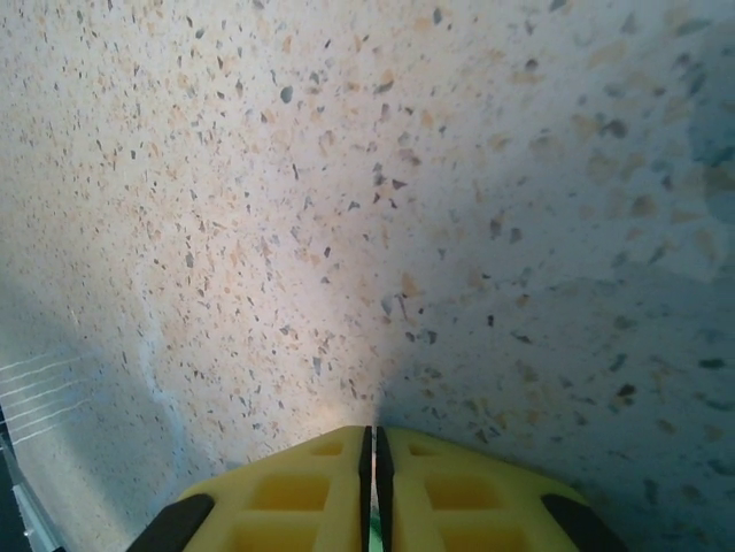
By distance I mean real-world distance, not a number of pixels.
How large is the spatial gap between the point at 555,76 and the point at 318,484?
66 millimetres

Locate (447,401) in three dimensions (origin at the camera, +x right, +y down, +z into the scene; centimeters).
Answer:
(1.4, 2.2, 8.0)

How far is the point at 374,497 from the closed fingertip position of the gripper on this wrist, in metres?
0.01

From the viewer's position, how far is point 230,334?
125 mm

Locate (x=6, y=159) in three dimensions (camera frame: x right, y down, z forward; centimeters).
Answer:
(-19.0, -6.3, 23.3)

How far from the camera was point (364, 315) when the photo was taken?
88 millimetres

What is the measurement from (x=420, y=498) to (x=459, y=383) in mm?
22

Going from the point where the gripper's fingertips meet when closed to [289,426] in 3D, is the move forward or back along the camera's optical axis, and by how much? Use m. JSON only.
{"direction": "forward", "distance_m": 0.023}

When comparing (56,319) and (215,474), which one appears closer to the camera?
(215,474)

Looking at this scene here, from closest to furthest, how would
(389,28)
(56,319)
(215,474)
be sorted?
(389,28), (215,474), (56,319)

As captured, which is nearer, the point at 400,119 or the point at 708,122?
the point at 708,122

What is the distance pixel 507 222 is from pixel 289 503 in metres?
0.05

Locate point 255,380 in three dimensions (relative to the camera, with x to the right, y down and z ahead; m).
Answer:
(-0.031, 0.027, 0.122)

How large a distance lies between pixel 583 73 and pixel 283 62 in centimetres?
5.6

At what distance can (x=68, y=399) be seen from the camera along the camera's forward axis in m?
0.28

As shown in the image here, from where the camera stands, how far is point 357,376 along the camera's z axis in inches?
3.71

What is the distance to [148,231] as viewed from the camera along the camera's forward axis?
0.469 ft

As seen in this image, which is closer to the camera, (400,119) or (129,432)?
(400,119)

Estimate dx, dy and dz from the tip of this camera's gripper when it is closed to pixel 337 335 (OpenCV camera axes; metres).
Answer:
(-0.008, -0.023, 0.002)

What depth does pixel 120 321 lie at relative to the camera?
18.1cm

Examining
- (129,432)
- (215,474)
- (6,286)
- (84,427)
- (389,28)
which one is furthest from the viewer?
(6,286)

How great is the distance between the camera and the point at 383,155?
0.08m

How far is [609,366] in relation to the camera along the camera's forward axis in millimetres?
60

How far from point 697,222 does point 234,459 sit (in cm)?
13.8

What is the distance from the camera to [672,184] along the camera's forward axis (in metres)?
0.05

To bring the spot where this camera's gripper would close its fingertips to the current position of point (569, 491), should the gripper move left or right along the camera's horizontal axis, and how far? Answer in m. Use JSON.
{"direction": "right", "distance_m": 0.027}
